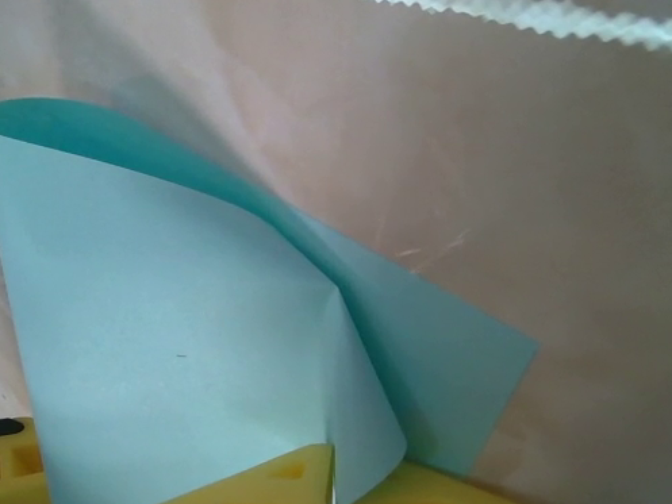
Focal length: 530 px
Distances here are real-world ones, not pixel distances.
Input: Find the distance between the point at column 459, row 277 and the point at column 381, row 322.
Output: 1.5 centimeters.
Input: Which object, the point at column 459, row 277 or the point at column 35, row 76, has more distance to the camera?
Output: The point at column 35, row 76.
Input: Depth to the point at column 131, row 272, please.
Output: 9.3 centimeters.
